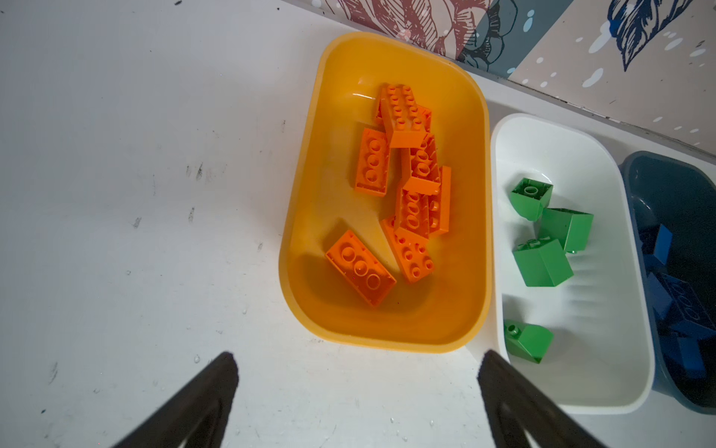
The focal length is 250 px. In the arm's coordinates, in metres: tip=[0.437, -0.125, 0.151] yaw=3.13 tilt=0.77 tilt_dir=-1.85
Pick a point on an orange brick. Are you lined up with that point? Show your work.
Orange brick: pixel (369, 277)
Going straight down, the gripper lands at: (325, 335)
Gap right in the image ≈ 0.045 m
Gap up in the image ≈ 0.038 m
Image right, in the arm's axes = (cos(yaw), sin(yaw)) = (cos(3.13), sin(3.13)) = (-1.000, 0.012)
Image up, in the arm's axes = (-sin(yaw), cos(yaw)) = (-0.012, -1.000)
Move = gap right × image right + gap up × image up = 0.045 × (-1.000, 0.012) + 0.038 × (-0.012, -1.000) = (-0.045, -0.037) m
New position = tip + move = (0.437, -0.125) + (-0.045, -0.037) = (0.392, -0.162) m
Length of the move = √((-0.045)² + (-0.037)²) = 0.058 m
Lined up (within 0.02 m)? 0.058 ≥ 0.02, so no
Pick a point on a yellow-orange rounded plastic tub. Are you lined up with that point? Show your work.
Yellow-orange rounded plastic tub: pixel (431, 314)
Going straight down, the gripper lands at: (325, 335)
Gap right in the image ≈ 0.108 m
Gap up in the image ≈ 0.005 m
Image right, in the arm's axes = (cos(yaw), sin(yaw)) = (cos(3.13), sin(3.13)) = (-1.000, 0.012)
Image up, in the arm's axes = (-sin(yaw), cos(yaw)) = (-0.012, -1.000)
Move = gap right × image right + gap up × image up = 0.108 × (-1.000, 0.012) + 0.005 × (-0.012, -1.000) = (-0.108, -0.004) m
New position = tip + move = (0.437, -0.125) + (-0.108, -0.004) = (0.329, -0.129) m
Length of the move = √((-0.108)² + (-0.004)²) = 0.108 m
Lined up (within 0.02 m)? 0.108 ≥ 0.02, so no
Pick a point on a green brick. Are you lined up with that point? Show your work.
Green brick: pixel (545, 269)
Going straight down, the gripper lands at: (325, 335)
Gap right in the image ≈ 0.225 m
Gap up in the image ≈ 0.046 m
Image right, in the arm's axes = (cos(yaw), sin(yaw)) = (cos(3.13), sin(3.13)) = (-1.000, 0.012)
Image up, in the arm's axes = (-sin(yaw), cos(yaw)) = (-0.012, -1.000)
Move = gap right × image right + gap up × image up = 0.225 × (-1.000, 0.012) + 0.046 × (-0.012, -1.000) = (-0.226, -0.043) m
New position = tip + move = (0.437, -0.125) + (-0.226, -0.043) = (0.211, -0.168) m
Length of the move = √((-0.226)² + (-0.043)²) = 0.230 m
Lined up (within 0.02 m)? 0.230 ≥ 0.02, so no
